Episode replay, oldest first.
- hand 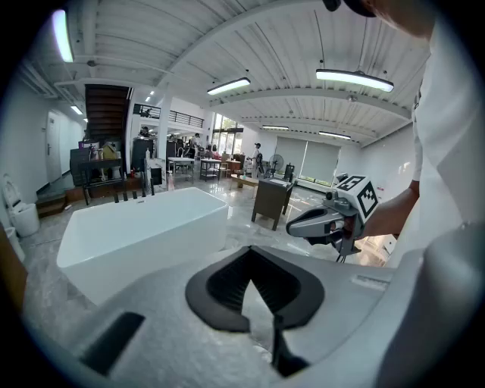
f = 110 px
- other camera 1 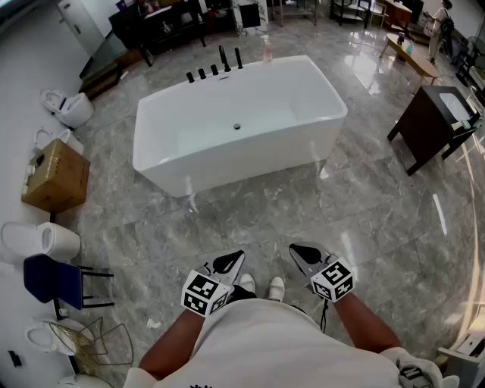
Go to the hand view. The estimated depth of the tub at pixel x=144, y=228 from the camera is 0.97 m.
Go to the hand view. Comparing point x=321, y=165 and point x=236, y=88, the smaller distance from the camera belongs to point x=236, y=88.
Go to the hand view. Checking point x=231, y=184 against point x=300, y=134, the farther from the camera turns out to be point x=300, y=134.
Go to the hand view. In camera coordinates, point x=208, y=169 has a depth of 4.43 m.
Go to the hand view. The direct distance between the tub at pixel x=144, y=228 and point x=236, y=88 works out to 3.61 m.
